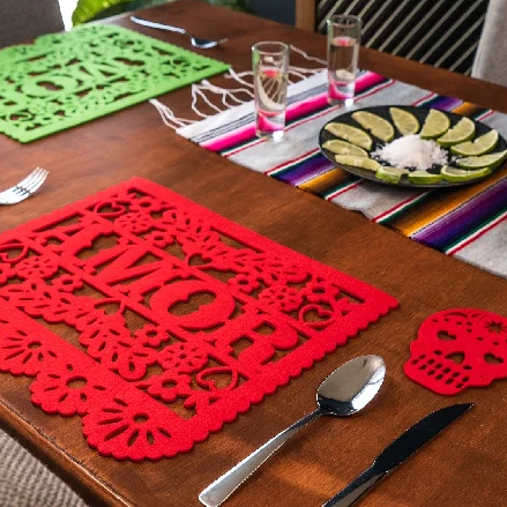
Prompt: Measure the straight-line distance from the black ceramic plate at column 380, row 144 to the red sugar skull coaster at column 468, row 350.
Response: Just about 320 millimetres.

Prompt: Does the green felt placemat at column 61, row 80 fall at a range of less than 3000 millimetres from the camera?
Response: yep

Prompt: Which one's further back, the red felt placemat at column 144, row 313 or the black ceramic plate at column 380, row 144?
Response: That would be the black ceramic plate.

Prompt: Does the shot glass at column 270, row 87 fall at a range of less than 2000 millimetres from the camera?
Response: yep

Prompt: Work out which of the point at column 304, row 251 and the point at column 193, row 101 is closer to the camera.
Response: The point at column 304, row 251 is closer to the camera.

Prompt: How far does the camera sit from the red sugar skull coaster at column 468, row 350?
Response: I'd estimate 998 millimetres.

Prompt: What distance is there between the green felt placemat at column 61, row 80 and the red felt placemat at column 144, row 313?
Response: The distance is about 460 millimetres.

Prompt: Say the depth of the point at column 491, row 388.
Response: Somewhere near 971 millimetres.

